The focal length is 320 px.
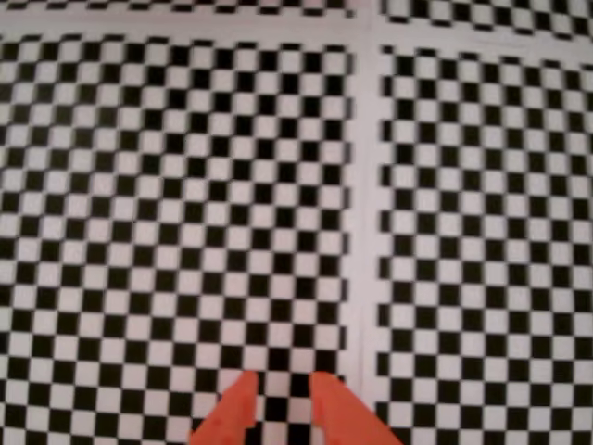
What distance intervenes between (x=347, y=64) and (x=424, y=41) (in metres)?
0.026

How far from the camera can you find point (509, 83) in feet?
0.341

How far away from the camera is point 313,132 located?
0.334 feet

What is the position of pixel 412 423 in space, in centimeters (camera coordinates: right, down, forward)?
(3.6, 5.9, 9.8)

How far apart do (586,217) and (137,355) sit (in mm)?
148

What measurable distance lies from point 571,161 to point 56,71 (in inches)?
6.58

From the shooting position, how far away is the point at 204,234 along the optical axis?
3.92 inches

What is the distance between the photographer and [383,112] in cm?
10.3

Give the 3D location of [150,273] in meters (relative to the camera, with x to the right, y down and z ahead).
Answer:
(-0.044, 0.014, 0.099)

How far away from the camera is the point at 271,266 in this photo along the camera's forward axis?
3.92 inches

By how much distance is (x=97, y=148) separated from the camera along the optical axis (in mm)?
100

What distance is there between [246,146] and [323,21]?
4.7cm

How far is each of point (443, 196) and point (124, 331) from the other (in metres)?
0.107

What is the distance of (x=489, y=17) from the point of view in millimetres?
105

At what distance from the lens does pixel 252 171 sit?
101mm

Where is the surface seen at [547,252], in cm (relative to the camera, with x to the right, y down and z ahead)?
(8.0, 0.8, 10.2)

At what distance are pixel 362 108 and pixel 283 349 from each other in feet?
0.259

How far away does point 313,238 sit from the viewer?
0.329 ft
